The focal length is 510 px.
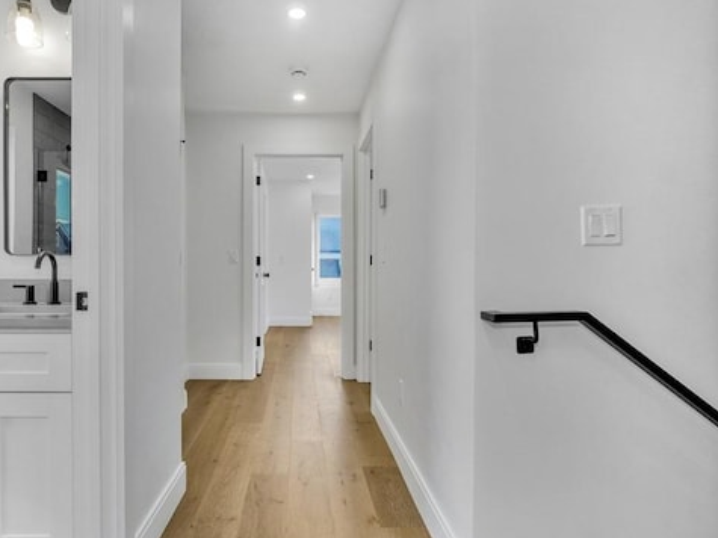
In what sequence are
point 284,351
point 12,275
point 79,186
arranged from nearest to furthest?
point 79,186, point 12,275, point 284,351

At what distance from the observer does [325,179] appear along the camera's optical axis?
8389 mm

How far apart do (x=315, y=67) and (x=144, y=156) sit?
2028 mm

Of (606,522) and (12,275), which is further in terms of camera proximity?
(12,275)

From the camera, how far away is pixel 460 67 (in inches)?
64.8

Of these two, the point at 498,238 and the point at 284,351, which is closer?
the point at 498,238

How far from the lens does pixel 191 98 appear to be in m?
4.05

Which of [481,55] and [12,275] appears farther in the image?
[12,275]

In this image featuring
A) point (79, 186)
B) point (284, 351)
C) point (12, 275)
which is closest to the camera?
point (79, 186)

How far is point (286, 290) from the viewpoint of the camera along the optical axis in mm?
8730

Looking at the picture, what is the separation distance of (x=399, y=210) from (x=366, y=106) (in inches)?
61.9

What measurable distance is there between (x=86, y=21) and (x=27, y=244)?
1.10 metres

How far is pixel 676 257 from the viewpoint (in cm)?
156

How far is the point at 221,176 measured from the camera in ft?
14.5

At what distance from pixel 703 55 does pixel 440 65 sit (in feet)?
2.54

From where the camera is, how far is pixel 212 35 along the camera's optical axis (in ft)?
9.67

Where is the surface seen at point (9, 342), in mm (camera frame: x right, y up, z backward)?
(-1092, -229, -1530)

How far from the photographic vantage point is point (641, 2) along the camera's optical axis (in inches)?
61.8

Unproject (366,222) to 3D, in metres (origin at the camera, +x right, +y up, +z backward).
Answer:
(0.05, 0.38, -4.24)

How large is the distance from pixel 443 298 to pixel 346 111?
3020 millimetres

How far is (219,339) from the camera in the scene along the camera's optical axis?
4.40 metres

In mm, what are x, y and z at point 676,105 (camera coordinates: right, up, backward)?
(909, 471, -1565)

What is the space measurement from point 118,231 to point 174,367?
2.77 ft
